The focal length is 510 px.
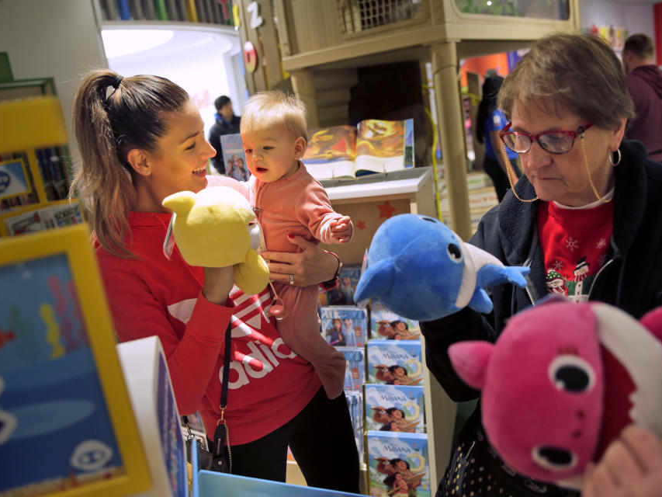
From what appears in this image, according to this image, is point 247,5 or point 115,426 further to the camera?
point 247,5

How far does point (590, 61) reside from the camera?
90 centimetres

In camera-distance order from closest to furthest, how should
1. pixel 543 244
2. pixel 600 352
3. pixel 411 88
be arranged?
pixel 600 352 < pixel 543 244 < pixel 411 88

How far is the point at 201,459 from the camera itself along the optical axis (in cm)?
114

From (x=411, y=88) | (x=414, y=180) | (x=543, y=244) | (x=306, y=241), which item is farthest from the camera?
(x=411, y=88)

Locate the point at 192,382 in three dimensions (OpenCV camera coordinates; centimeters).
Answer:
(-27, 26, 98)

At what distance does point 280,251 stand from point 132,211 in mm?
377

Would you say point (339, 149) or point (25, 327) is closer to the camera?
point (25, 327)

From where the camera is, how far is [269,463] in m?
1.18

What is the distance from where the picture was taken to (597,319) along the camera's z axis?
1.49ft

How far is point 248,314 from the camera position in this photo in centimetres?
114

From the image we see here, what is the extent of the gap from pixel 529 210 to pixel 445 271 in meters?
0.51

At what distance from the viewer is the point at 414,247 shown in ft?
2.09

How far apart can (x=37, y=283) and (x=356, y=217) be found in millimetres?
1617

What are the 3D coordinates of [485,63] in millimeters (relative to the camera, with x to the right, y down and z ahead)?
(2414, -2891, 7848)

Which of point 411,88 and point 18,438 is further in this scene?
point 411,88

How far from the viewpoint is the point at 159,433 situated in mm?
551

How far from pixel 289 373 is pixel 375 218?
3.17 ft

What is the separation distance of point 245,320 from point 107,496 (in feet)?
2.14

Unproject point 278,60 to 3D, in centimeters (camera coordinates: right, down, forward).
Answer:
(-30, -107, 291)

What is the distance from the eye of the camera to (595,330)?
1.47 feet

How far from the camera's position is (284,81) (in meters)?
2.50

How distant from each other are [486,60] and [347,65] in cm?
646
